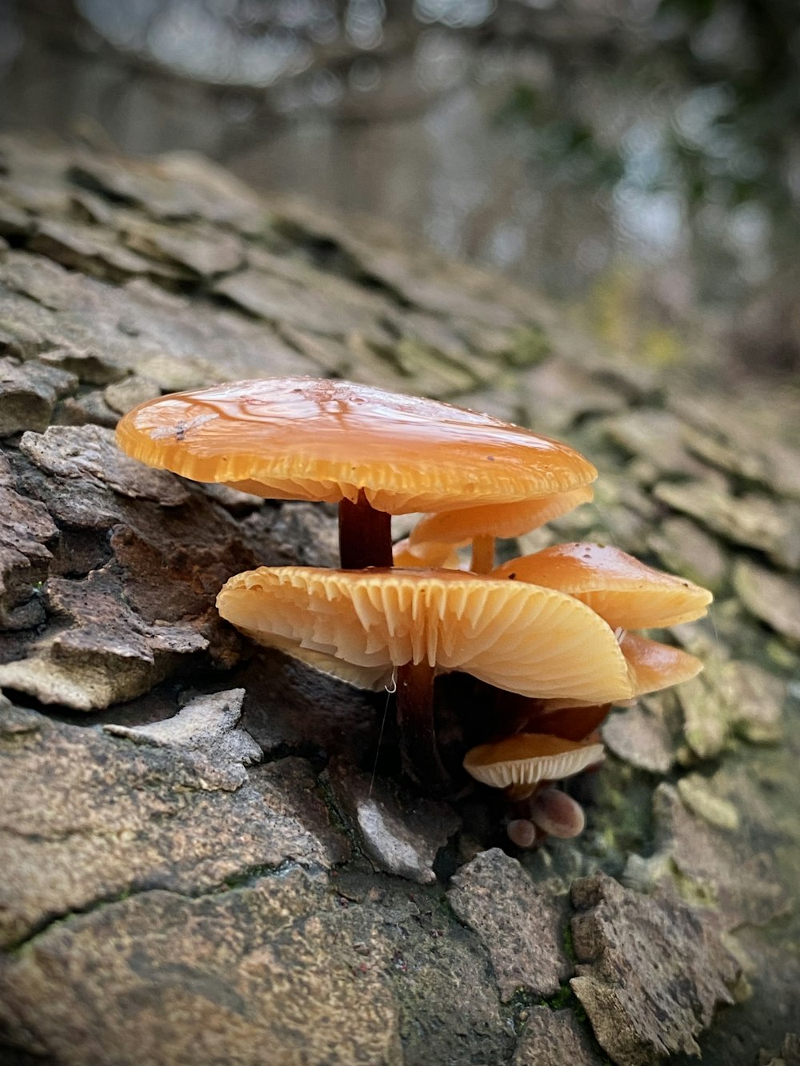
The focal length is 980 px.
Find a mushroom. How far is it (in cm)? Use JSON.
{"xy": [348, 454], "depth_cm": 8.9}
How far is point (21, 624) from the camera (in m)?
0.101
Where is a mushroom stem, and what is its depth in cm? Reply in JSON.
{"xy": [418, 725], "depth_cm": 10.9}
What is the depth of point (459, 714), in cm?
12.1
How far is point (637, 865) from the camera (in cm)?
12.5
